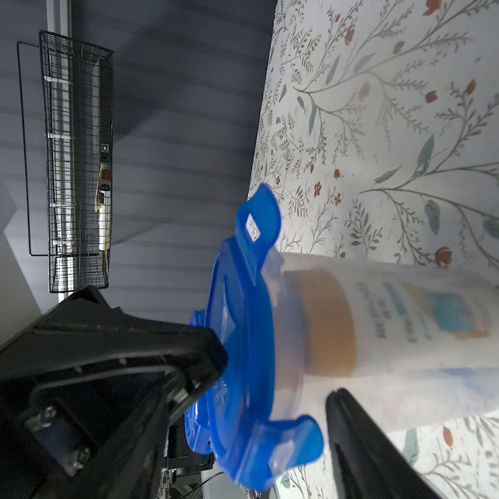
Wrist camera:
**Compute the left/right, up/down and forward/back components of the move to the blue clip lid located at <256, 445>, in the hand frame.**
Right by 0.1cm, then down by 0.4cm, then back by 1.0cm

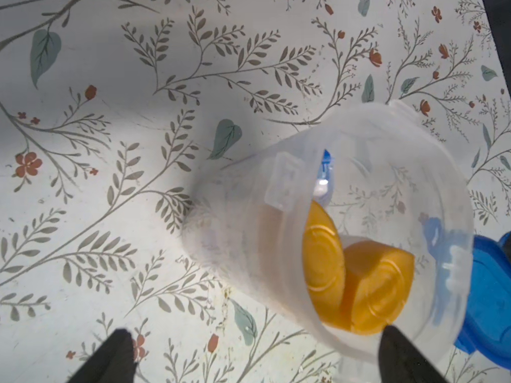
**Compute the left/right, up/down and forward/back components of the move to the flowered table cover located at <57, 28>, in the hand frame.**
Left by 11.3cm, then up by 6.0cm, then forward by 14.5cm

